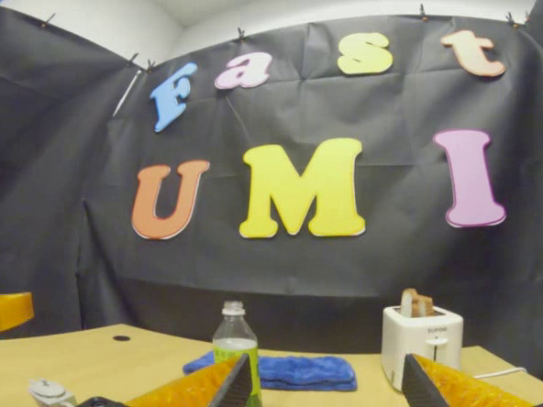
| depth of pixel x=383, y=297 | 0.65 meters. |
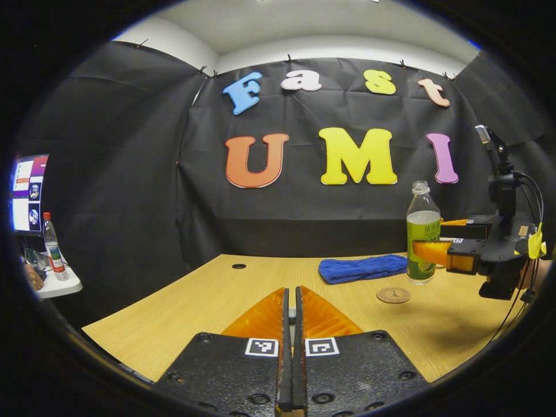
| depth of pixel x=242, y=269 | 0.61 meters. |
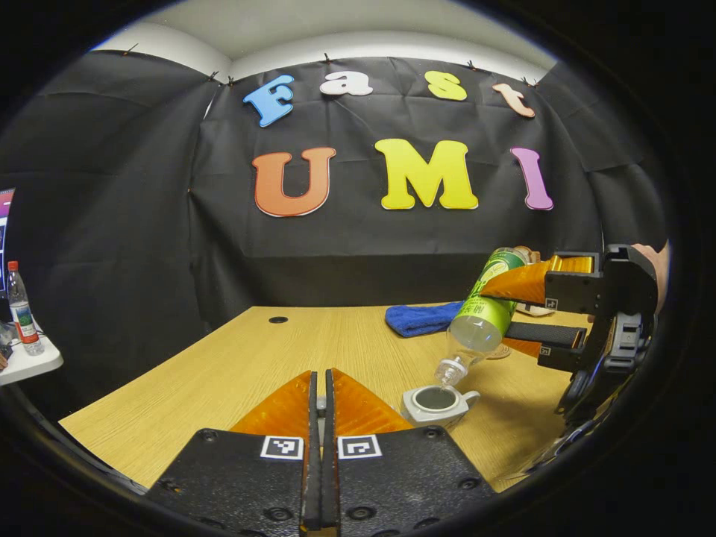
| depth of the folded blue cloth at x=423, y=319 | 0.51 meters. |
